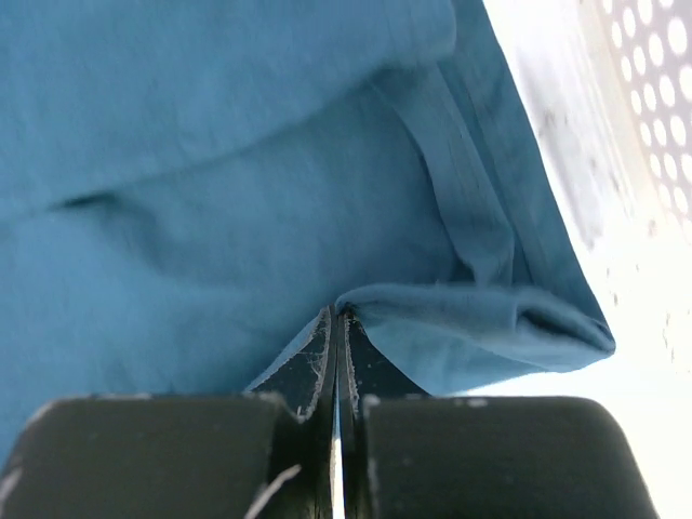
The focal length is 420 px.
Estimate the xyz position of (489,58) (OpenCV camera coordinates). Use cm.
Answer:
(5.4, -7.4, 15.5)

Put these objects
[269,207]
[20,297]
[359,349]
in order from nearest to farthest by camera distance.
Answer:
[359,349] → [269,207] → [20,297]

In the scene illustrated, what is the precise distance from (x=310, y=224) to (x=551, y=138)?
0.325 ft

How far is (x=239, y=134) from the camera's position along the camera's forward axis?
0.167 m

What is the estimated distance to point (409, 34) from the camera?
141mm

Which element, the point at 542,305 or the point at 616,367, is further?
the point at 616,367

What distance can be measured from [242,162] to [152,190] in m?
0.041

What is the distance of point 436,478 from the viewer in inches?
1.18

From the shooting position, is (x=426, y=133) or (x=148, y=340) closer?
(x=426, y=133)

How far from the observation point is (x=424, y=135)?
6.36 inches

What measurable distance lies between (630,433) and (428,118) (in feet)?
0.528

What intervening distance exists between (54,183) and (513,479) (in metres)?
0.207

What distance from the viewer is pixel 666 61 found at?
0.150 metres

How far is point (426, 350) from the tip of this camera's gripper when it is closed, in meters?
0.046

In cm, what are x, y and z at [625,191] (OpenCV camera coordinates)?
(10.9, -2.6, 16.1)

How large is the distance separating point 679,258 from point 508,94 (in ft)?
0.308

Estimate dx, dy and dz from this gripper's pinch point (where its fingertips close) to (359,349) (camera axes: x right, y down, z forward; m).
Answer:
(0.006, 0.001, -0.044)

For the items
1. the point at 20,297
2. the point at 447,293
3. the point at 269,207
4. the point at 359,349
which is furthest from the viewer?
the point at 20,297

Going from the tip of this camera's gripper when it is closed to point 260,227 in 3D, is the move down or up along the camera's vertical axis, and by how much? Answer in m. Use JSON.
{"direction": "up", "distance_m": 0.034}

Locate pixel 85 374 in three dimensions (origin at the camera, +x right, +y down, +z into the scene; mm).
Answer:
(-124, 55, 200)

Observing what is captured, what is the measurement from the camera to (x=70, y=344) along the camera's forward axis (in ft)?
0.650

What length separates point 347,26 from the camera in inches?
5.88

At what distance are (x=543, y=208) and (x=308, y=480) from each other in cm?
14.2

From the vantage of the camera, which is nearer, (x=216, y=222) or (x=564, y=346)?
(x=564, y=346)

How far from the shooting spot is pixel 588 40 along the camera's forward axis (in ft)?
0.497

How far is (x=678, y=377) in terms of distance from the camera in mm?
175

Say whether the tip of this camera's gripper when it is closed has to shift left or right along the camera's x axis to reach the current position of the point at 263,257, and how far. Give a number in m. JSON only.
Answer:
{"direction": "left", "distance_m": 0.032}
